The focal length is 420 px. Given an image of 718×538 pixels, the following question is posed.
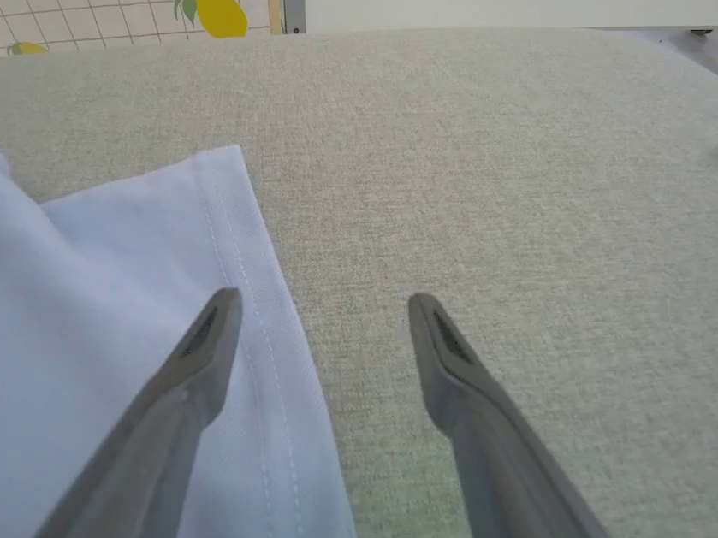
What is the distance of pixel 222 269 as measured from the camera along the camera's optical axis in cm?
13.6

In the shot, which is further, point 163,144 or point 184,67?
point 184,67

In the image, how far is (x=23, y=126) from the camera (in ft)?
0.600

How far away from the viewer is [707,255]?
172 mm

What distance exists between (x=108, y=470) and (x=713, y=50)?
1575 mm

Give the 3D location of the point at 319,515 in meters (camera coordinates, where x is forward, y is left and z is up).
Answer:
(0.098, 0.009, -0.057)

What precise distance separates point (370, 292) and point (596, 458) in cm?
7.4

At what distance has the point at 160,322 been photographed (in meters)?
0.122

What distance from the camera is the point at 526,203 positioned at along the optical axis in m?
0.174

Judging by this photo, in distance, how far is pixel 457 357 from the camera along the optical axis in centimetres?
8.7

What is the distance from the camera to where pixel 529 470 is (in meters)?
0.065

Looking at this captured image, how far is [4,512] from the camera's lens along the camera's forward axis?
0.307ft

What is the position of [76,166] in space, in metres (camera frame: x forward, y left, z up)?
(0.165, 0.119, 0.044)

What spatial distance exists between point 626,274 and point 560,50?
0.639ft

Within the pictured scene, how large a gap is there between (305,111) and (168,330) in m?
0.132

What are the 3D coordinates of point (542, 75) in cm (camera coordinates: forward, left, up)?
(25.4, -10.6, 11.2)

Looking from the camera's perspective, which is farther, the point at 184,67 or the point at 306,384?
the point at 184,67

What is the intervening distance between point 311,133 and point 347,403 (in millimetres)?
128

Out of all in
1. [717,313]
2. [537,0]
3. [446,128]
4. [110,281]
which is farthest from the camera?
[537,0]

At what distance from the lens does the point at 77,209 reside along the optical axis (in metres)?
0.145

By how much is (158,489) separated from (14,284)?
0.351ft

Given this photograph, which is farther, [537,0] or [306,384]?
[537,0]

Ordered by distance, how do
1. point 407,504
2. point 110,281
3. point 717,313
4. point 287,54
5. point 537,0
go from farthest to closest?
point 537,0, point 287,54, point 717,313, point 110,281, point 407,504
